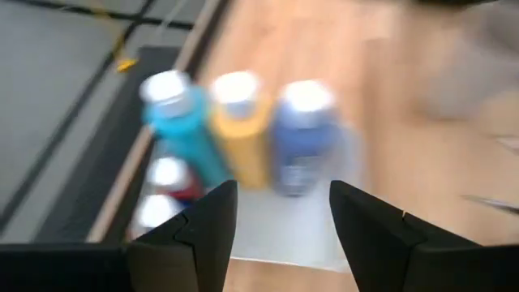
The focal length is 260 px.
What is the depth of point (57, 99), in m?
1.411
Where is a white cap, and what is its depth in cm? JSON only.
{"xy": [235, 86], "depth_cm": 17.7}
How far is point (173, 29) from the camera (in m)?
1.626
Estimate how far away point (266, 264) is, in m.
0.279
